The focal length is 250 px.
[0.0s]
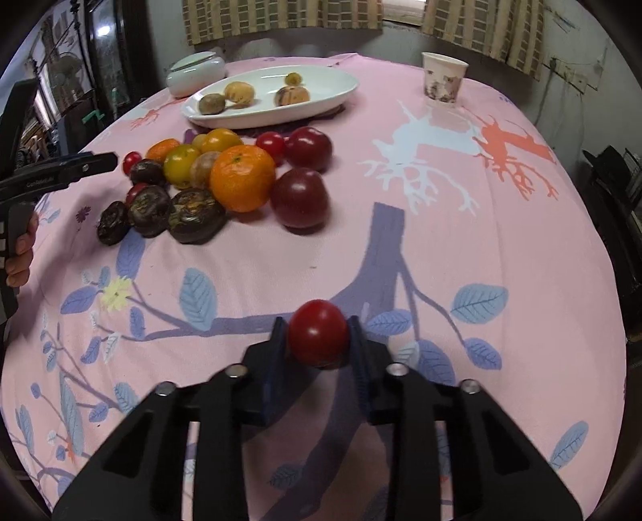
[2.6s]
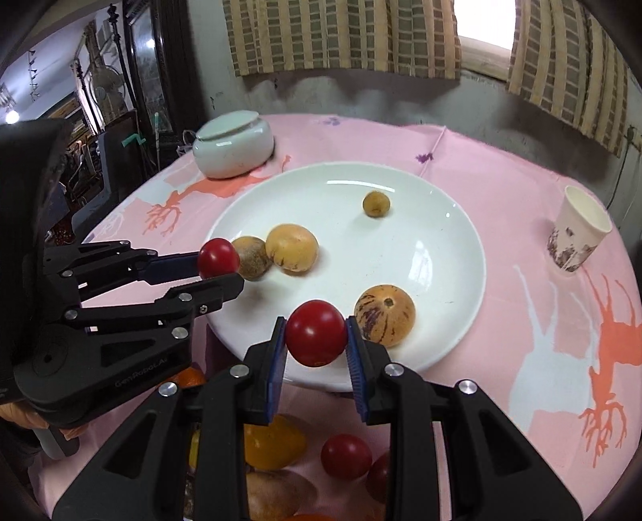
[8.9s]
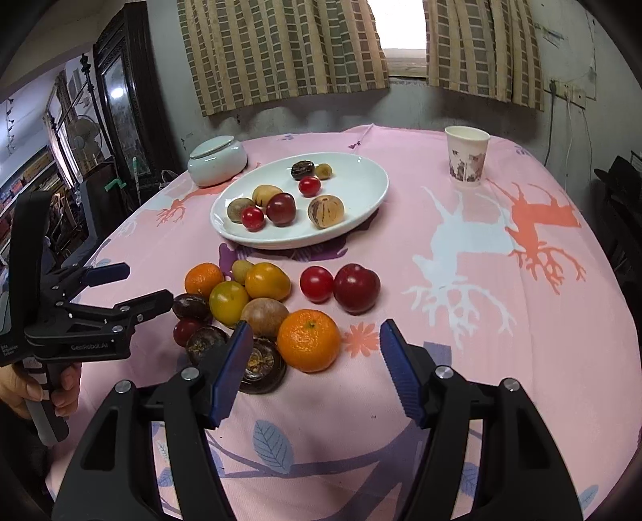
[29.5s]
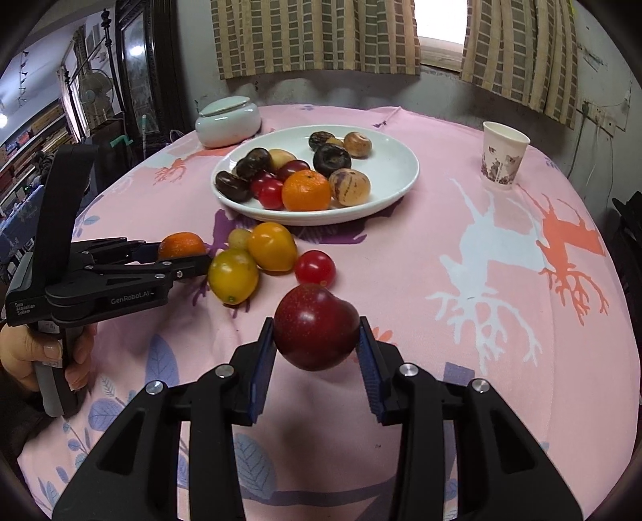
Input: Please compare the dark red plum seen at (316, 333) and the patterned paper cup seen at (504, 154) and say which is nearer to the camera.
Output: the dark red plum
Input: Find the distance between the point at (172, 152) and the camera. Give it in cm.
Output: ~43.9 cm
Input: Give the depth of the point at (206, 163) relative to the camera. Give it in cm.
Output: ~37.4 cm
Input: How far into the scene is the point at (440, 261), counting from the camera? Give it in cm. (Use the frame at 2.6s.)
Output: ~20.7 cm
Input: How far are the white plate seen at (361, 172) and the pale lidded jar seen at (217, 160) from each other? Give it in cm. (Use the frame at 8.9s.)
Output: ~29.9 cm
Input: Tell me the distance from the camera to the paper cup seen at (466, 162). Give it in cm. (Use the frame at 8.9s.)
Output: ~29.2 cm
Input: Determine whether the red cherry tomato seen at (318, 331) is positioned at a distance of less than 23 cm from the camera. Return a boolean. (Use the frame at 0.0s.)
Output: true
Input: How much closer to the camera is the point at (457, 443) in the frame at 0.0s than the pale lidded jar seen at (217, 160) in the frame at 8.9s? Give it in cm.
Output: 40.1 cm
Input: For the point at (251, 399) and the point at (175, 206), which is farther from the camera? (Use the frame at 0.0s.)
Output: the point at (175, 206)
